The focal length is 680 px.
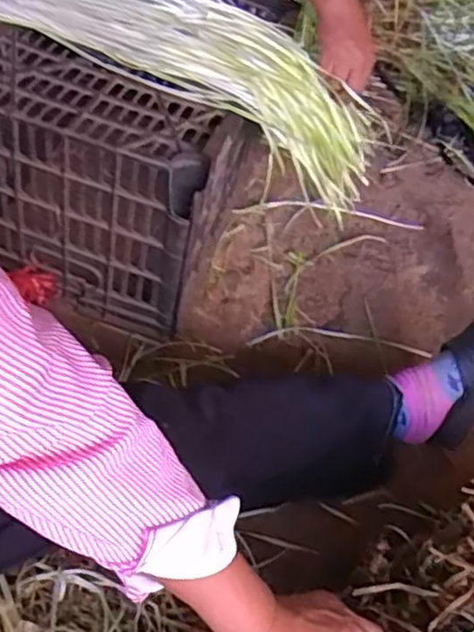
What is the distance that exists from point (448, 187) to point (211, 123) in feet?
1.932

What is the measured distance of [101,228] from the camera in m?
0.820

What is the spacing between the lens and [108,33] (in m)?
0.844

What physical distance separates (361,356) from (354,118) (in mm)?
334

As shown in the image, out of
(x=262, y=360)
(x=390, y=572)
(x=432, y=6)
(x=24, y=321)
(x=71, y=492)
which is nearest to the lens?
(x=24, y=321)

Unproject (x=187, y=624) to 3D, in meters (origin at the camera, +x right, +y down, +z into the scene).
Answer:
(-0.050, 0.310, 0.681)

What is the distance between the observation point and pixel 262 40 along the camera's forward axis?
34.71 inches

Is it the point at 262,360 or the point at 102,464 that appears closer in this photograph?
the point at 102,464

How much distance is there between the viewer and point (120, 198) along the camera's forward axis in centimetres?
77.9

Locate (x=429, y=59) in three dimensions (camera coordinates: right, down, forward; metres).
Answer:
(0.379, -0.505, 1.342)

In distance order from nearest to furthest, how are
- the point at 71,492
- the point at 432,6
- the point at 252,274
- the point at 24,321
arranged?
the point at 24,321 < the point at 71,492 < the point at 252,274 < the point at 432,6

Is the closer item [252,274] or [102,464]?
[102,464]

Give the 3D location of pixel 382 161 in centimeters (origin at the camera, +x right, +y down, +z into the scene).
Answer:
(27.3, -29.0, 127.5)

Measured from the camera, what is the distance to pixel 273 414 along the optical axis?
0.721 meters

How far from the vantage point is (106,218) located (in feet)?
2.654

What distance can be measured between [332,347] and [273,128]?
31.1cm

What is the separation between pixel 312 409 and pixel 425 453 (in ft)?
0.688

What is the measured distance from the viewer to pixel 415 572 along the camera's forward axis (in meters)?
0.608

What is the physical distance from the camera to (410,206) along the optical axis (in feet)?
3.945

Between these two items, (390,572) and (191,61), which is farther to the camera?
(191,61)

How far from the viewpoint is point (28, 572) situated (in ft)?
2.160

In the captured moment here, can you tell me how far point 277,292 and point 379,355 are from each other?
17.9 cm

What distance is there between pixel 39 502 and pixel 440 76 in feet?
3.991
